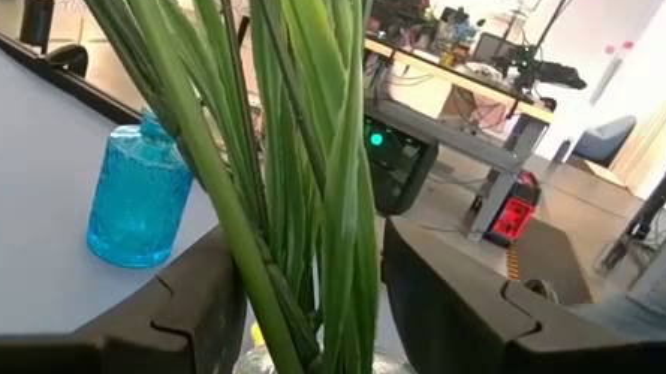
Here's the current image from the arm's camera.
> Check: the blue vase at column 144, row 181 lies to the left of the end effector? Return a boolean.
true
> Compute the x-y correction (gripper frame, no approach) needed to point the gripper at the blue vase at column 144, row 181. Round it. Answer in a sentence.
The sideways and vertical offset from the gripper's axis to the blue vase at column 144, row 181 is 10 cm to the left and 7 cm down.
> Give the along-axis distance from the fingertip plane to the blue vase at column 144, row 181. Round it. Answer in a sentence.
The fingertips would draw even with the blue vase at column 144, row 181 after a forward move of 19 cm.
